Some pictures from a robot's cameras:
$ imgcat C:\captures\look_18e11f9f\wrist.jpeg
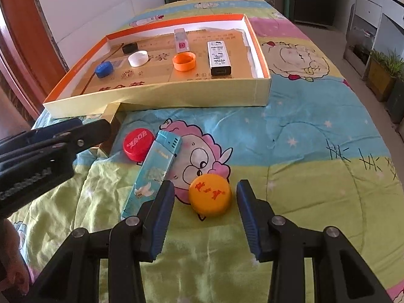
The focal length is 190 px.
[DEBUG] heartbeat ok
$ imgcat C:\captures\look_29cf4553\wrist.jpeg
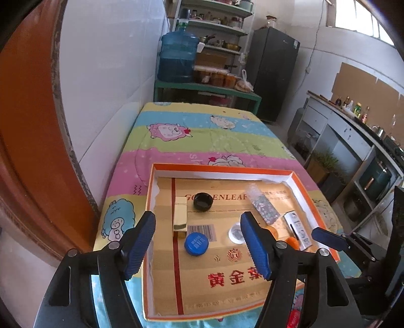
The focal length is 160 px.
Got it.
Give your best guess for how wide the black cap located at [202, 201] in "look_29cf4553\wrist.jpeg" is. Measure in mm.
~30 mm

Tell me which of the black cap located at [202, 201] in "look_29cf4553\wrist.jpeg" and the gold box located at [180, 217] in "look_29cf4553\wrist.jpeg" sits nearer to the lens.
The gold box

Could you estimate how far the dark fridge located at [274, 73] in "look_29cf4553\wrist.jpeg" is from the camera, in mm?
~1655 mm

